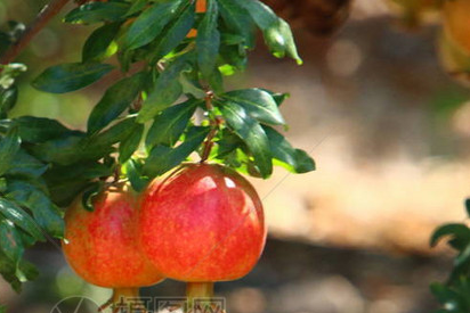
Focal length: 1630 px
What size is the narrow green leaf seen at (70, 76) along its longest edge? Answer: 2.3 inches
In the real world, how wide is the narrow green leaf seen at (70, 76)? Answer: 0.7 inches
Depth of the narrow green leaf seen at (70, 76) from the viewer? Answer: 44.0 inches
